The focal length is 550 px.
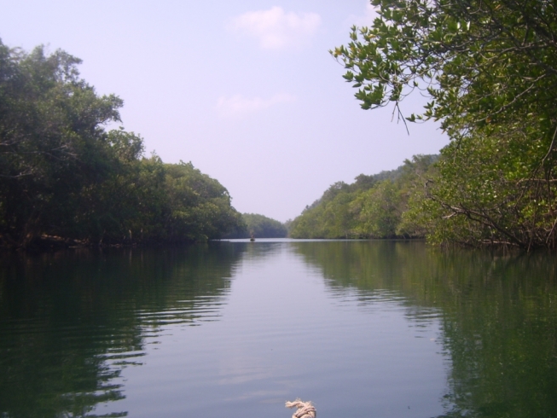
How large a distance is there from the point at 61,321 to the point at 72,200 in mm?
22758

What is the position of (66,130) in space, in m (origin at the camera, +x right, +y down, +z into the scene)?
(-9.98, -3.68, 25.61)

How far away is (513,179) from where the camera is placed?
37.7 feet

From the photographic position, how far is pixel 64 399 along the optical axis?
4.72 metres

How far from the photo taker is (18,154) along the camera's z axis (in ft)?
68.9

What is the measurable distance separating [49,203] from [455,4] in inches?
1017

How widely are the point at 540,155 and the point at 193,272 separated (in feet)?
38.6

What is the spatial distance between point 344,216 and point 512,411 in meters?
76.1

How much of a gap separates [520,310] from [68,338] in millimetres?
7053

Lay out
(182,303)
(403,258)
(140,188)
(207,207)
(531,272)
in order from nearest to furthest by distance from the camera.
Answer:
(182,303) → (531,272) → (403,258) → (140,188) → (207,207)

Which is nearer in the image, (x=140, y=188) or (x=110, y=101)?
(x=110, y=101)

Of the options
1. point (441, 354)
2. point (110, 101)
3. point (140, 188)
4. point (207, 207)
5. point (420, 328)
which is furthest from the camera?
point (207, 207)

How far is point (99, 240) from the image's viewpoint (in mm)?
39621

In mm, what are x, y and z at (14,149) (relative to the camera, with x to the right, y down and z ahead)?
(-10548, -2361, 21583)

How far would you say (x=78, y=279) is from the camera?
47.8 ft

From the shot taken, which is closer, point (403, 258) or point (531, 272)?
point (531, 272)

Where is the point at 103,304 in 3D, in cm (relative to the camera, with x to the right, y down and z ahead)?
(-323, 177, 996)

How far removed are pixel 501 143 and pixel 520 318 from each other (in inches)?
284

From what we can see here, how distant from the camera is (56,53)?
3466 centimetres

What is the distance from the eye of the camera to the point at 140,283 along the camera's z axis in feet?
44.8

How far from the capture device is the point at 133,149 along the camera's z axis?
3988cm

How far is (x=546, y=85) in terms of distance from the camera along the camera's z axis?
22.1 ft

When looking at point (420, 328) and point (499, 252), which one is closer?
point (420, 328)
